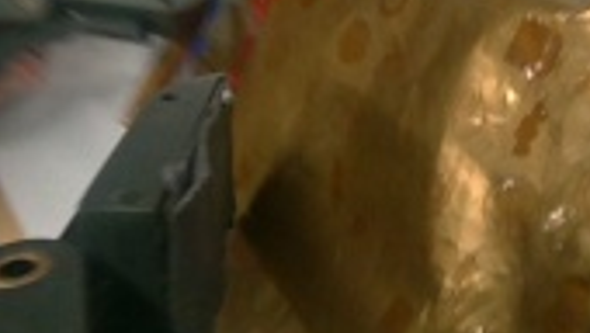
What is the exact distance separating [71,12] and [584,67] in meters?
0.154

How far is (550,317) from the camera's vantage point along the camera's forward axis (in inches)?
3.20

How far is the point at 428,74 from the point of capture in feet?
0.286

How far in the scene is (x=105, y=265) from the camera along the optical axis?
0.075 m

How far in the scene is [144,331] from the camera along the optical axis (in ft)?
0.254

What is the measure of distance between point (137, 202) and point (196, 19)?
4.72 inches

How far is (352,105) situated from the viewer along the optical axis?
4.24 inches

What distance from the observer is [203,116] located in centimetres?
9.2

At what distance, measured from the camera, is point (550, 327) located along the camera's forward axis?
79 millimetres

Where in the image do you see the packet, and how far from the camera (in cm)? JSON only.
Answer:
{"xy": [508, 105], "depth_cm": 9.0}

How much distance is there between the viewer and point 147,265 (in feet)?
0.245

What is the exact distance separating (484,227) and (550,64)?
2.7 cm

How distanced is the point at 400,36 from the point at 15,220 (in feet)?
0.654

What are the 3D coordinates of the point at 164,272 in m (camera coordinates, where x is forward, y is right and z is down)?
(0.075, -0.012, 0.010)

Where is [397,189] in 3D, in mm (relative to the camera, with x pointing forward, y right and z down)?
(87, 12, 2)
